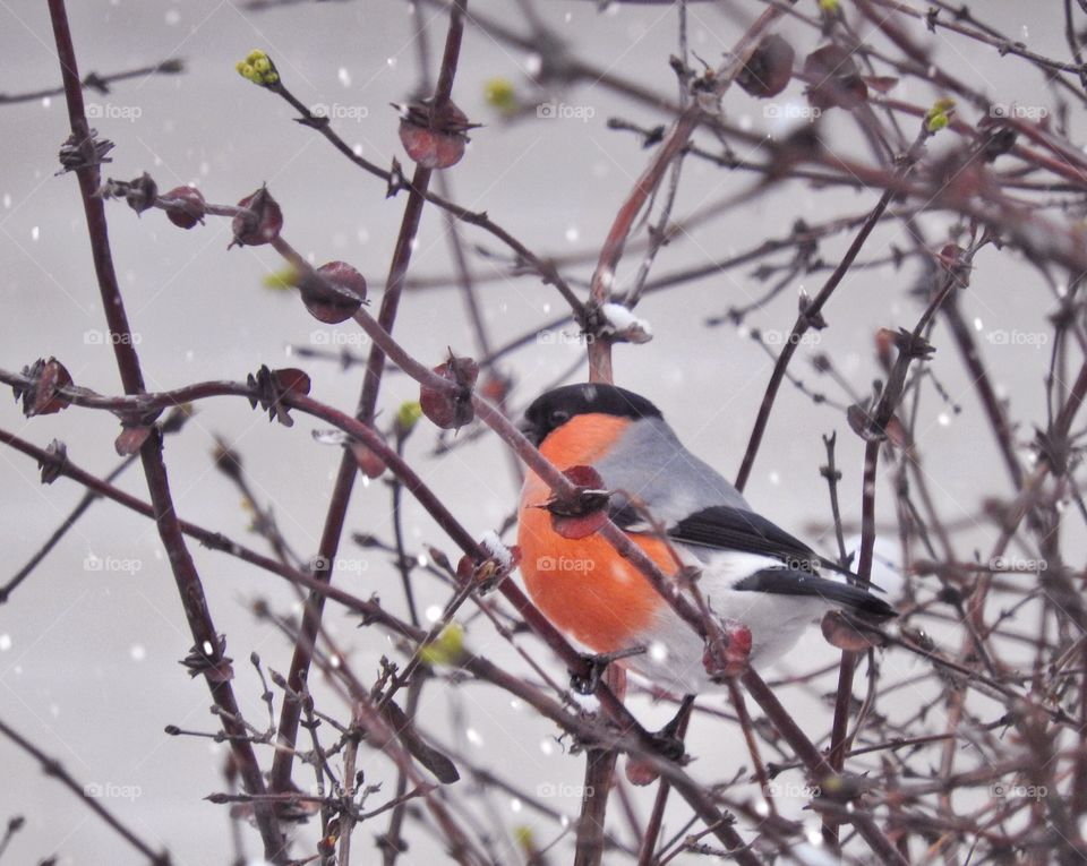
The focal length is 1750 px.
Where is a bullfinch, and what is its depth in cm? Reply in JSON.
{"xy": [691, 533], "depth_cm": 54.3}
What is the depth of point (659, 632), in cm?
52.2
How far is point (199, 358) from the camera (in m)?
0.704
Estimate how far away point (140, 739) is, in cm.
69.6
